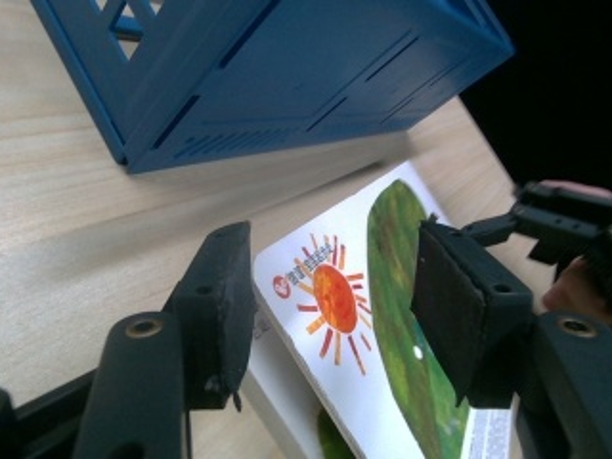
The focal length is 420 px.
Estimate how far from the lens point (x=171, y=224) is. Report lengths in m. About 0.135 m.
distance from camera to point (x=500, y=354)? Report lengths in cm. About 7.2 cm.
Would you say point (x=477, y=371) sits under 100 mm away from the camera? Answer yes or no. Yes.
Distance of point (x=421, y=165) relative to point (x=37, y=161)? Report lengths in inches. About 10.6 in.
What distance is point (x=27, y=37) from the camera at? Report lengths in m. About 0.128 m.
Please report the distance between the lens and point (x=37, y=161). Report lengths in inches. About 4.4 in.
